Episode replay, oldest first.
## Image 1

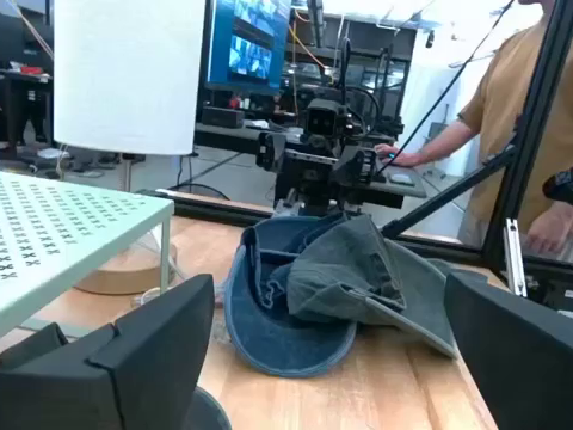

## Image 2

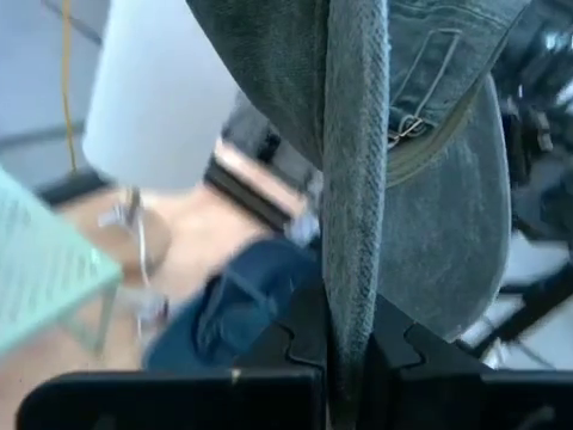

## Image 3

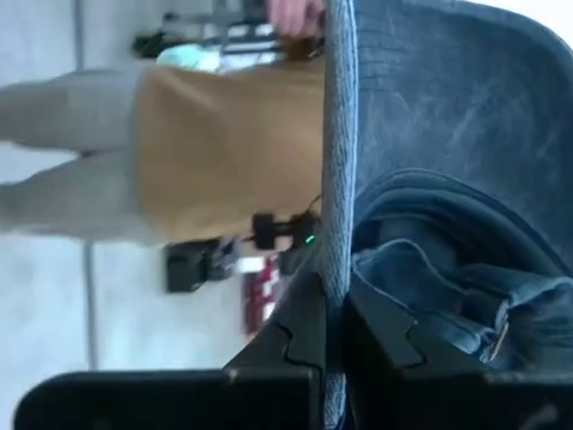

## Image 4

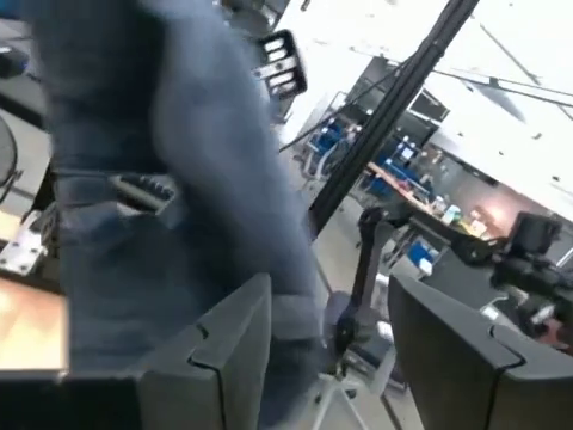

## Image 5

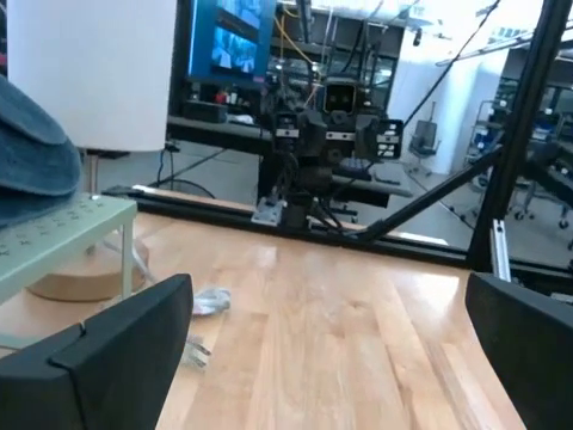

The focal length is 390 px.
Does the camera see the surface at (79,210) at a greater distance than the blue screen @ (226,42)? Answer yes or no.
no

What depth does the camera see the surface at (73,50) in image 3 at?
It's about 77 inches away.

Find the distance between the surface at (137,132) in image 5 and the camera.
It's about 16 inches away.

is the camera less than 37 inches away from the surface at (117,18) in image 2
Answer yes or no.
yes

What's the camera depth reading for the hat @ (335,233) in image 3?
The depth is 4 inches.

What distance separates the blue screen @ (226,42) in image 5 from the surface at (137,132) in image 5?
Estimated: 41 inches.

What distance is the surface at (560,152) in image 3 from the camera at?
Estimated at 6 inches.

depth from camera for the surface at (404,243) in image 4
About 195 inches from the camera.

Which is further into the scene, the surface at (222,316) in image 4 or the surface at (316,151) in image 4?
The surface at (316,151) in image 4 is more distant.

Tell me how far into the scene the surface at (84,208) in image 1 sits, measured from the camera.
It's 12 inches away.

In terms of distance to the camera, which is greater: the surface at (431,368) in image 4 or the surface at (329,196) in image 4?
That's the surface at (329,196) in image 4.

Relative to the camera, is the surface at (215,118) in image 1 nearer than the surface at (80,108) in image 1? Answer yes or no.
no

